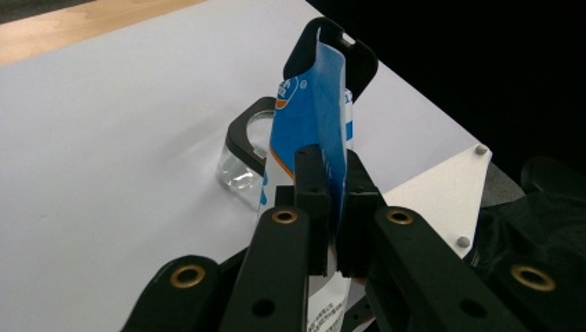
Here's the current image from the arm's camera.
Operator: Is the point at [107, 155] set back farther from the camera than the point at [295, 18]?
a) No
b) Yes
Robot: a
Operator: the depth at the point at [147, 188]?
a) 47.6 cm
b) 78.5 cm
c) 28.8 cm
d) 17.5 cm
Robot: c
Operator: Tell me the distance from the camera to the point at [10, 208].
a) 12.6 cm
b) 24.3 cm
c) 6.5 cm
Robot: b
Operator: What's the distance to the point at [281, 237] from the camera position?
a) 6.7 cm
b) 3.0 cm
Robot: a
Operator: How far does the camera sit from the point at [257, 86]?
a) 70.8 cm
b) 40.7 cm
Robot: b
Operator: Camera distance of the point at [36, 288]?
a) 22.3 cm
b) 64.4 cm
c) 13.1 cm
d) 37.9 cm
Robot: a
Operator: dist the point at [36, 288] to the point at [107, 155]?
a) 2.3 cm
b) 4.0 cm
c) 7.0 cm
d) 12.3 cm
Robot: d
